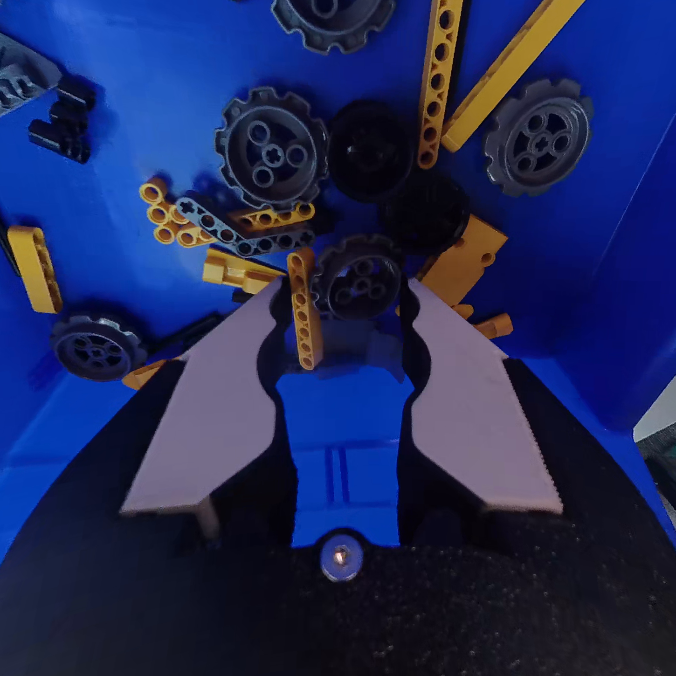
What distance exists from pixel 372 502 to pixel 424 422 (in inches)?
3.62

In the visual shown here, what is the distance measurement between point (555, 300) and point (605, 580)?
0.164 meters

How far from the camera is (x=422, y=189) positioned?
13.7 centimetres

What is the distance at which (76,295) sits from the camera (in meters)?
0.170

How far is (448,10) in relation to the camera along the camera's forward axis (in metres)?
0.108

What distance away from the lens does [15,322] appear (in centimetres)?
15.9

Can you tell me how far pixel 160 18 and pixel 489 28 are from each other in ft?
0.337

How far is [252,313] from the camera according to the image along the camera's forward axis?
112mm

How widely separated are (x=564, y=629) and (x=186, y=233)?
159 millimetres

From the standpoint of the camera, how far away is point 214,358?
9.5 cm

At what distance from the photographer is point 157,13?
0.109 metres

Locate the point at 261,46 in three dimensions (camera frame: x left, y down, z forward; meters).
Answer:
(0.024, -0.093, 0.116)

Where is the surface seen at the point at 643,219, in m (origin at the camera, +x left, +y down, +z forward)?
(-0.130, -0.051, 0.152)

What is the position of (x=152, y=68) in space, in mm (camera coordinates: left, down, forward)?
(59, -87, 118)

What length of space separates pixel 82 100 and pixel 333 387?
148mm

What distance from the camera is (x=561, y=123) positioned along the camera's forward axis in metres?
0.128

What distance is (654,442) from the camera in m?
1.564

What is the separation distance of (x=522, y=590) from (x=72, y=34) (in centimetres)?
17.3
